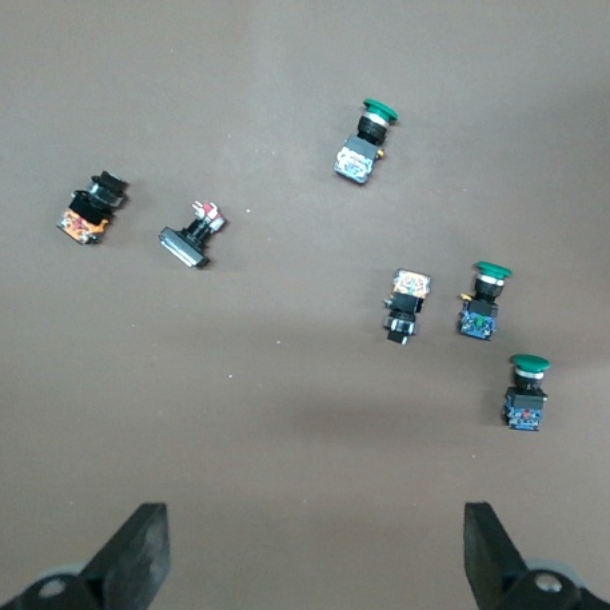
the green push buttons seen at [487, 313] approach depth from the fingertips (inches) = 14.8
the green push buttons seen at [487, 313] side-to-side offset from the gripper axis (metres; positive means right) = 0.156
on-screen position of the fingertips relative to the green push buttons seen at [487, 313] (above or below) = below
